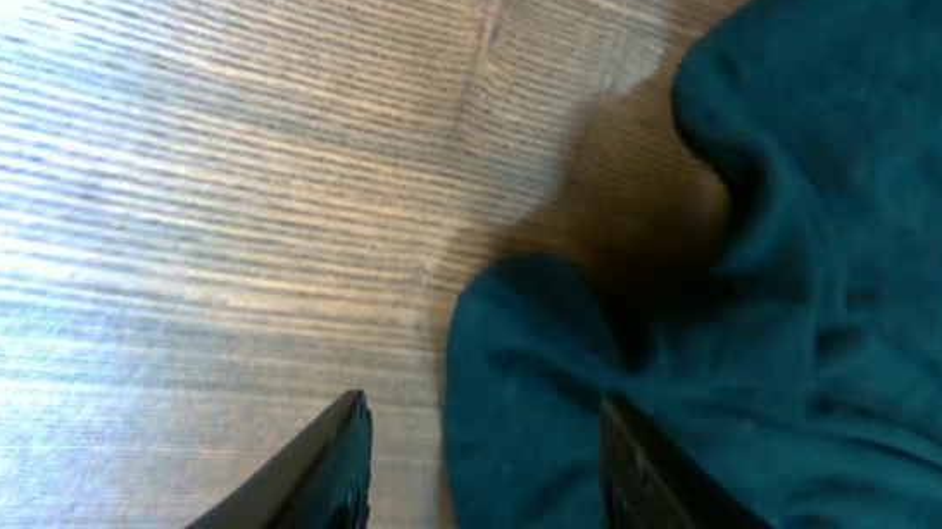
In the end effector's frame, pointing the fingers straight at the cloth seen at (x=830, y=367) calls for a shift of 12.0 cm to the right and 5.9 cm down.
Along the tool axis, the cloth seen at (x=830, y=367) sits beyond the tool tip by 8.0 cm.
